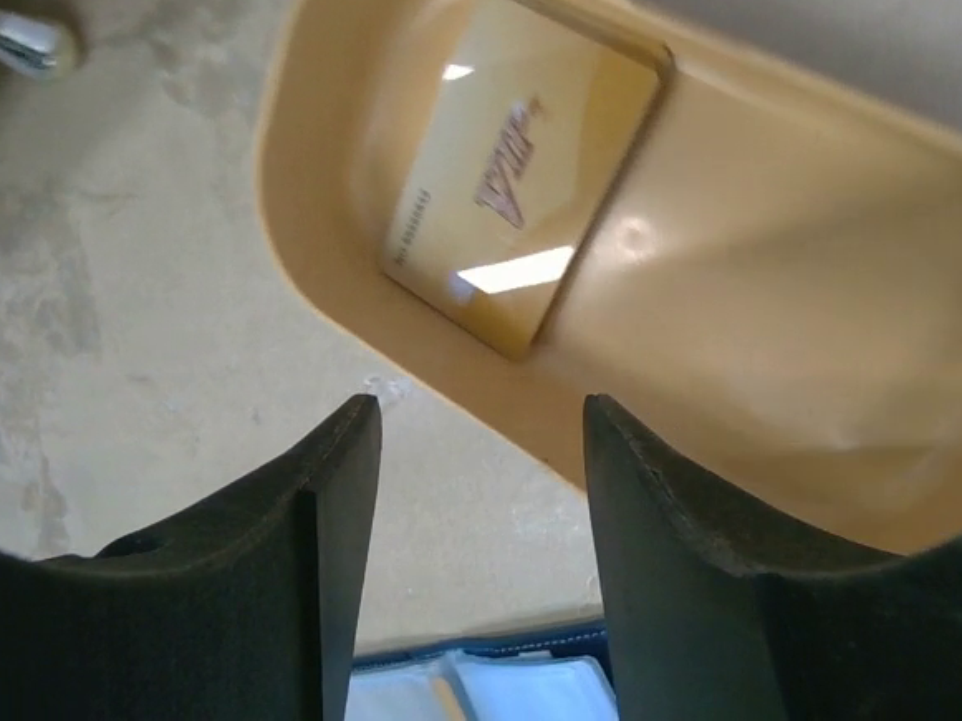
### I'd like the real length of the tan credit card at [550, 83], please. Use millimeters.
87 millimetres

